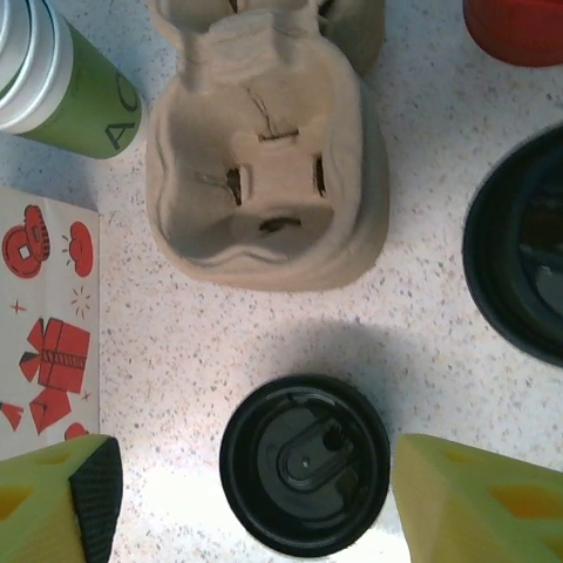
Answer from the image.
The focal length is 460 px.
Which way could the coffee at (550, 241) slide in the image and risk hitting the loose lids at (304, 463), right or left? left
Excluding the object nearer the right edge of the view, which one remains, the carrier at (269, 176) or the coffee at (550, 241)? the carrier
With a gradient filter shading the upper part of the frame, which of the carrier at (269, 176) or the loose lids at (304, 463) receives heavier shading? the carrier
